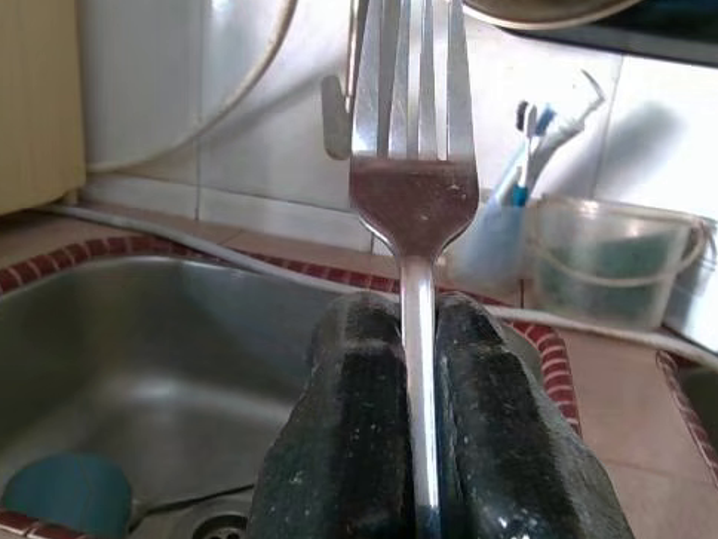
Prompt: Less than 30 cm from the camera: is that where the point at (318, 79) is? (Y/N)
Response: N

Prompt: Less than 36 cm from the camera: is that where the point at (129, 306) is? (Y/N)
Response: N

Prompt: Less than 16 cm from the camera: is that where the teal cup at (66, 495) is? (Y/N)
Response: N

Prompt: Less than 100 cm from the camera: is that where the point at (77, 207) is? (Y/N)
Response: Y

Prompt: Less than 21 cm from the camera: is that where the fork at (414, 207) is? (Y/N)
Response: Y

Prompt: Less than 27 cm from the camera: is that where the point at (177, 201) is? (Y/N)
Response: N

